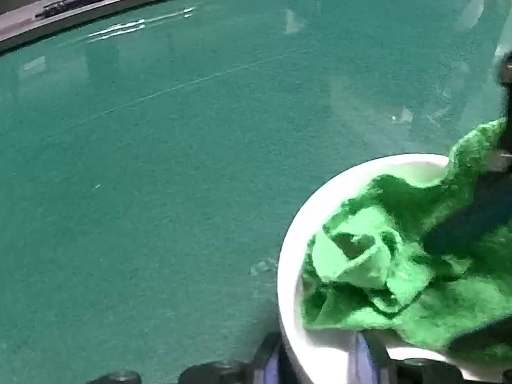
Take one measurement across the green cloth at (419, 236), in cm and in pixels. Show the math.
True size ≈ 5.9 cm
Edge pixels: (389, 174), (466, 330)
Size in the image = √((466 - 389)² + (330 - 174)²) = 174 px
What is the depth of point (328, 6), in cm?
36.4
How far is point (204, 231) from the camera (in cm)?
20.9
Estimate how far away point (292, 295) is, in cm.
14.5
